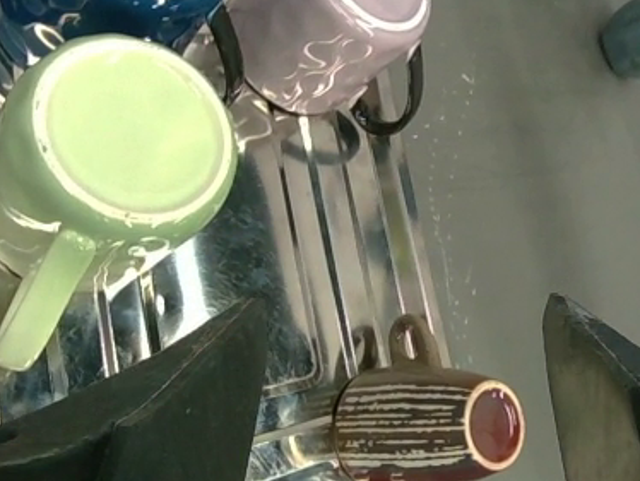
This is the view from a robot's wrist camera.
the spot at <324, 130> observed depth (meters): 0.410
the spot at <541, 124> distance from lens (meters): 0.535
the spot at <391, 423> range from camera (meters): 0.329
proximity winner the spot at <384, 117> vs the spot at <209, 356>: spot at <209, 356>
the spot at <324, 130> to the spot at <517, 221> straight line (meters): 0.172
